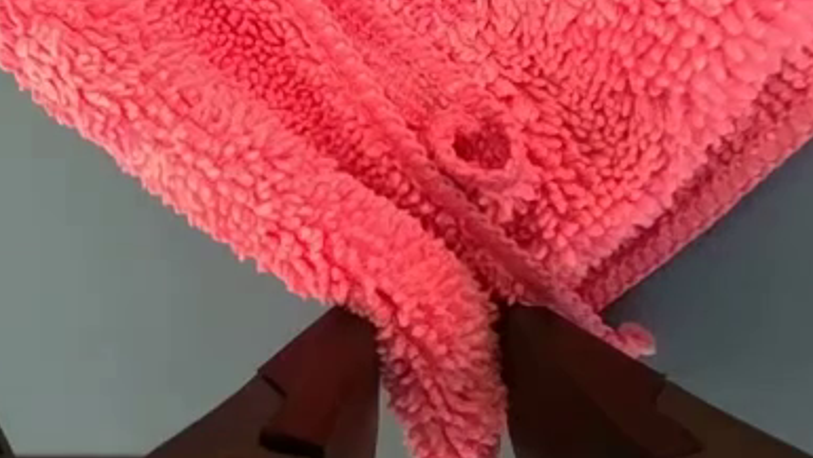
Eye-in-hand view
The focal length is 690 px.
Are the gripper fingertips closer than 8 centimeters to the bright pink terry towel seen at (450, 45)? Yes
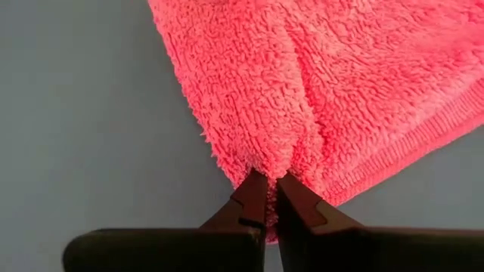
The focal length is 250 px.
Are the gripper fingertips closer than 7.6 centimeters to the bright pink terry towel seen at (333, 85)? Yes
